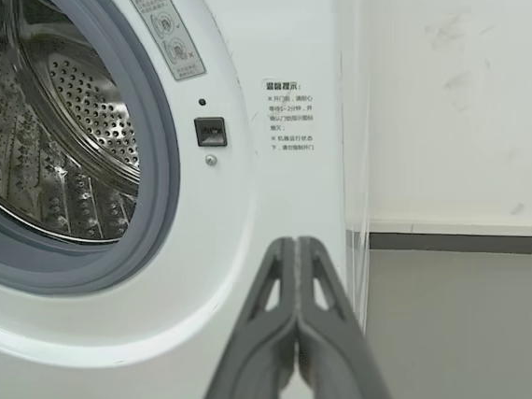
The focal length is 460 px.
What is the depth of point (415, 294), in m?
0.894
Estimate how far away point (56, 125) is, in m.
0.800
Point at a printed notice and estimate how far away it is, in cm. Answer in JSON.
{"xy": [289, 139], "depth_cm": 31.0}
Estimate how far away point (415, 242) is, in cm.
100.4
